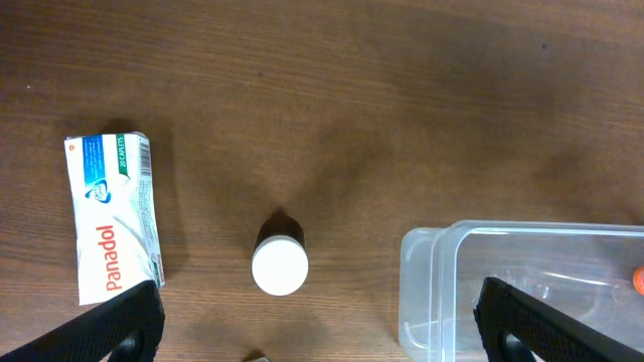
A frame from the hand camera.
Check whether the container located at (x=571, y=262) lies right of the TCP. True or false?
True.
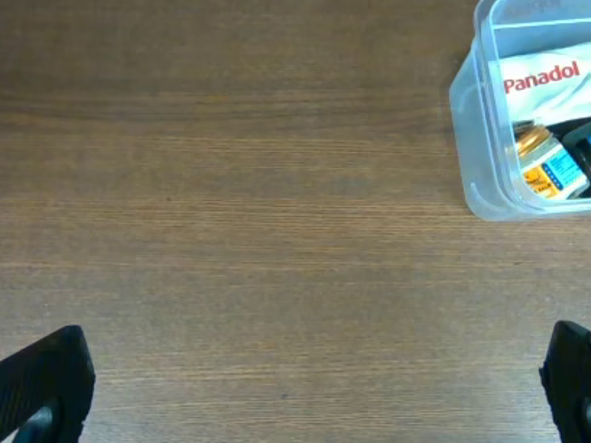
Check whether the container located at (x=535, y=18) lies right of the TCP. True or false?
True.
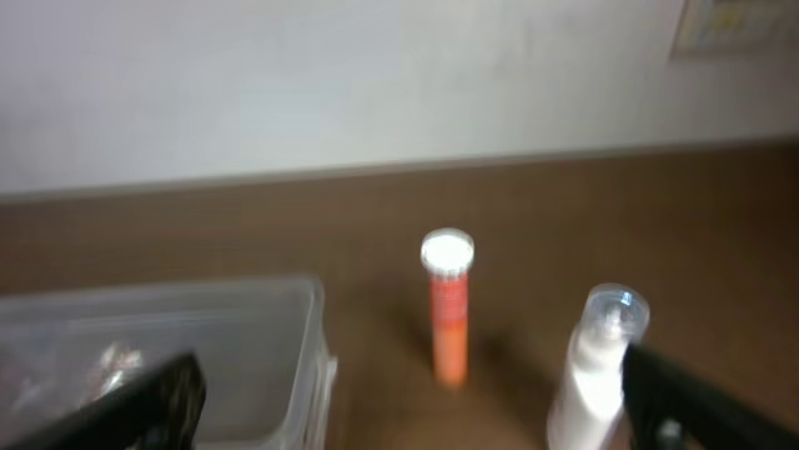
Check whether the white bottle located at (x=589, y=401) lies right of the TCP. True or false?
True.
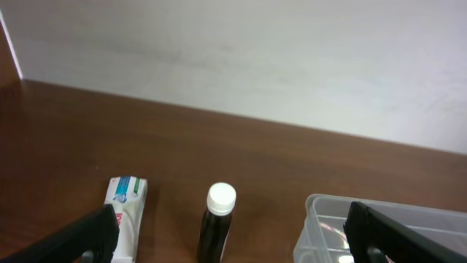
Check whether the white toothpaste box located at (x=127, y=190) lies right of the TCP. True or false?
False.
